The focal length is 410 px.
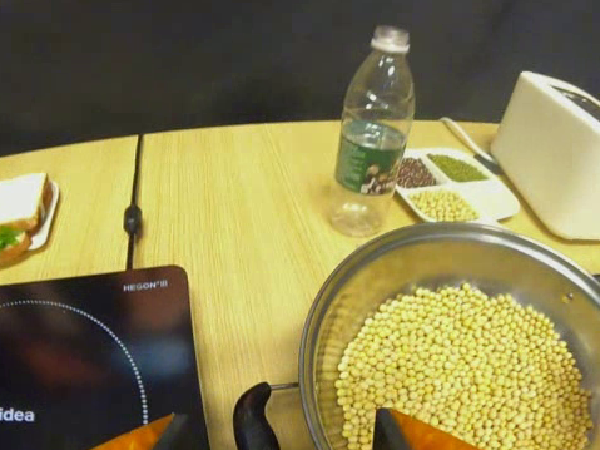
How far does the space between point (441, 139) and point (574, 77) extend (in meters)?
0.38

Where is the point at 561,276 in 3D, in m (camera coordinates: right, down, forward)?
(0.223, 0.045, 0.279)

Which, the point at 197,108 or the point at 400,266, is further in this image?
the point at 197,108

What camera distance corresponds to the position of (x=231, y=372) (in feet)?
0.93

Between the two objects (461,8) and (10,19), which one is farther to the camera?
(461,8)

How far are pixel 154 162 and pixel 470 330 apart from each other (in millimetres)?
429

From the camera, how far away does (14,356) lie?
0.664 ft

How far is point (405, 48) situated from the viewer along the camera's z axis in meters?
0.29

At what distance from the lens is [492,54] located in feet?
1.79

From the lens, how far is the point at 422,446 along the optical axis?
0.357 feet

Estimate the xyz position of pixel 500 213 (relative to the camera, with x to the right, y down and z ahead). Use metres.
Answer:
(0.246, -0.018, 0.440)

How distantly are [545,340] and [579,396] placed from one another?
2.73 inches

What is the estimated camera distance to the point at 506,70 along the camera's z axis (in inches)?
22.67

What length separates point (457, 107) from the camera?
2.058ft

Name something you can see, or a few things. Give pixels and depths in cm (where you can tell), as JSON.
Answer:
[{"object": "table", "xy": [236, 206], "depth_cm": 43.5}, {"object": "bottle", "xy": [372, 130], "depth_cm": 32.9}, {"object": "black cable", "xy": [133, 209]}, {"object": "cooktop", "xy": [35, 394], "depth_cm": 18.6}]

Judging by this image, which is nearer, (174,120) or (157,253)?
(157,253)

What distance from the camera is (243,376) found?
283 mm

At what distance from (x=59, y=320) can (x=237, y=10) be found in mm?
442
